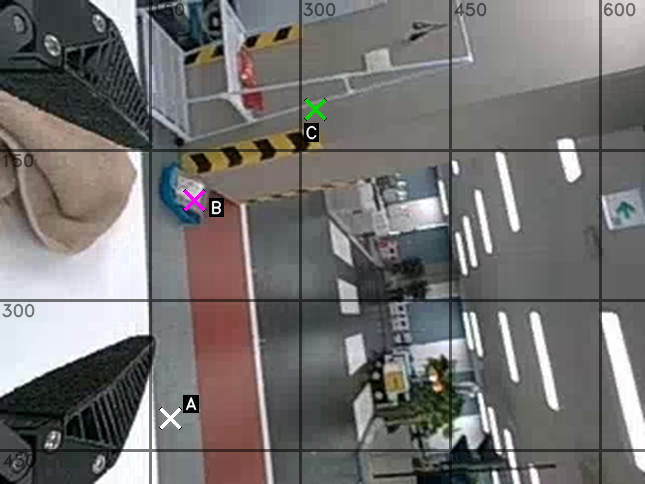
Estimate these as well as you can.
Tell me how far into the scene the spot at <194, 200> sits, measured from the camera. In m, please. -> 2.27 m
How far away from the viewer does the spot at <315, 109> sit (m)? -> 2.31 m
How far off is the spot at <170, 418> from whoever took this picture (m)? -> 1.95 m
